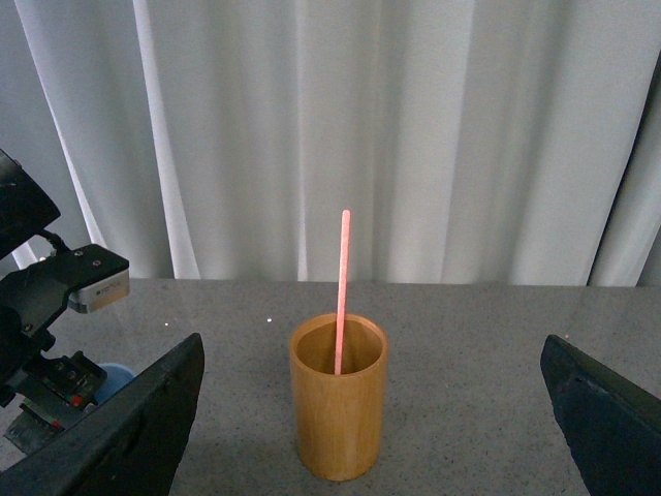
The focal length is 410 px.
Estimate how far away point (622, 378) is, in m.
0.08
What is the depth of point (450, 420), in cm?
42.5
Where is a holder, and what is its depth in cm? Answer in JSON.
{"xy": [339, 408], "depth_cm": 31.7}
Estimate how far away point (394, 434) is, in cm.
40.9
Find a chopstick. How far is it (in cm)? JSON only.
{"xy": [341, 289], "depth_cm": 36.3}
